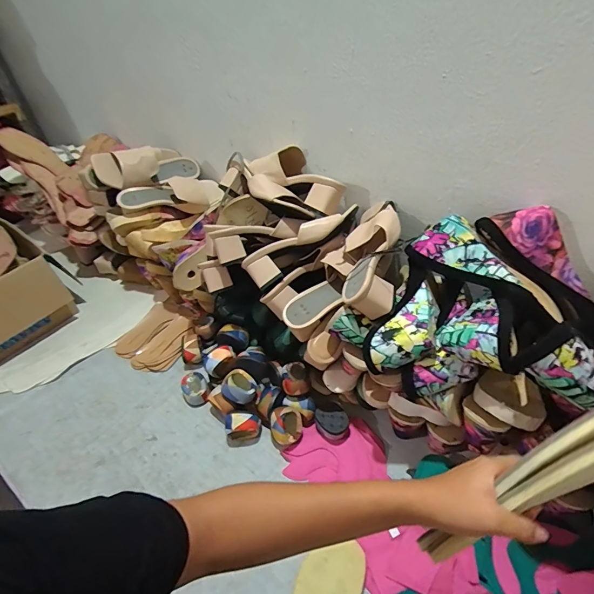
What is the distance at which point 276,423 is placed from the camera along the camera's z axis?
61.7cm

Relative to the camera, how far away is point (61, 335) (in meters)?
0.832

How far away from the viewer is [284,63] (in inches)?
28.73

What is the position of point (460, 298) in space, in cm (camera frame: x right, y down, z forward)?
(24.3, 0.2, 54.9)

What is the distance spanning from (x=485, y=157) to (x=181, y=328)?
67.2 cm

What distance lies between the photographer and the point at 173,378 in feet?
2.499

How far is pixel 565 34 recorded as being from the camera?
1.287 ft

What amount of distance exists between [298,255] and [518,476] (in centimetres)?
47.5

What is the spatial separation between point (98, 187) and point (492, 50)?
2.523ft

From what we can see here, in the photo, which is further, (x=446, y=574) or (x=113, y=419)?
(x=113, y=419)

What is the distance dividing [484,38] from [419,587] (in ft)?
2.259

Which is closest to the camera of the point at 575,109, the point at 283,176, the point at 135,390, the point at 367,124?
the point at 575,109

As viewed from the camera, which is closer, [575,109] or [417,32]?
[575,109]

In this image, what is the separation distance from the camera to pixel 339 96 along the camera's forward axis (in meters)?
0.592

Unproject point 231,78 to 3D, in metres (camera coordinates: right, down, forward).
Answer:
(-0.122, -0.410, 0.689)

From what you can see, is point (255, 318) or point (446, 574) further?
point (255, 318)

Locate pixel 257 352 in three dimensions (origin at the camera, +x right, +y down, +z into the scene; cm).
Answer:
(-7.6, 10.7, 70.6)

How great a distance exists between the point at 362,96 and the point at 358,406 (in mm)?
525

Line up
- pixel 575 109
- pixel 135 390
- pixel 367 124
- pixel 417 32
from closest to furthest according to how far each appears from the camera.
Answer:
1. pixel 575 109
2. pixel 417 32
3. pixel 367 124
4. pixel 135 390

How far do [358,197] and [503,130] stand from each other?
253 mm

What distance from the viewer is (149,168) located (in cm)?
81.6

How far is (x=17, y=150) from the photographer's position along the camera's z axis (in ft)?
2.875

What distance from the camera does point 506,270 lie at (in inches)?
19.09
